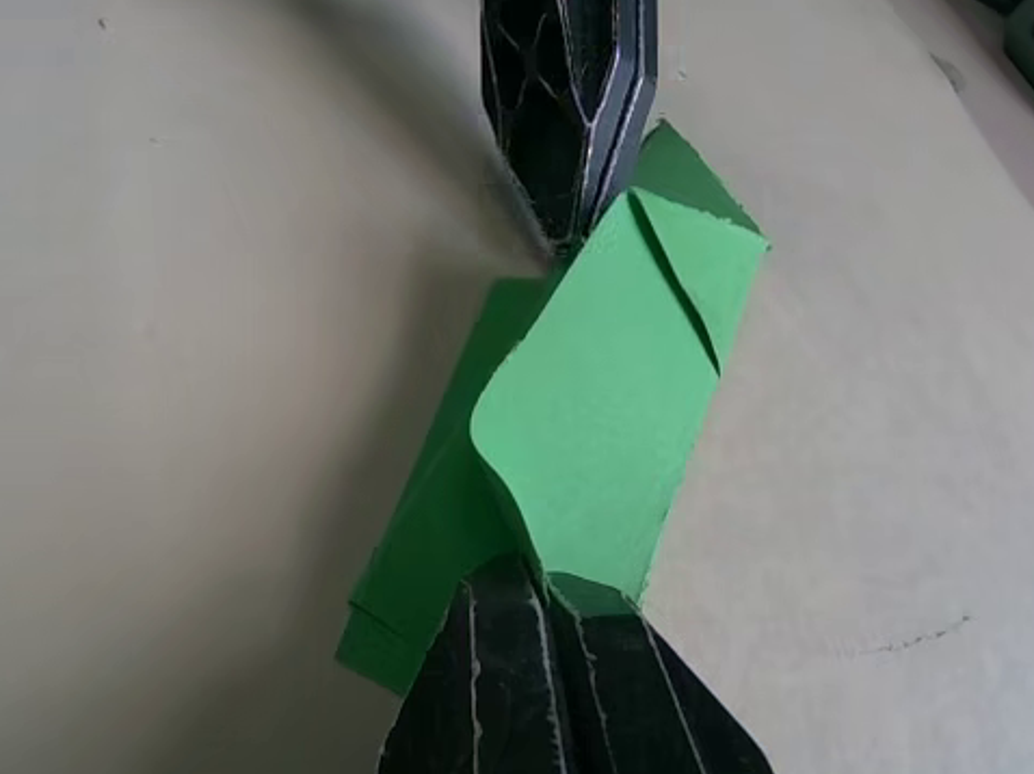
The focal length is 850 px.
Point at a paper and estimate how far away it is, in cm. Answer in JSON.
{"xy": [589, 407], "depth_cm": 12.0}
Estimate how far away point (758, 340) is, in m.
0.159
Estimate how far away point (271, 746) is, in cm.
8.4
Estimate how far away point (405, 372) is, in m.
0.119
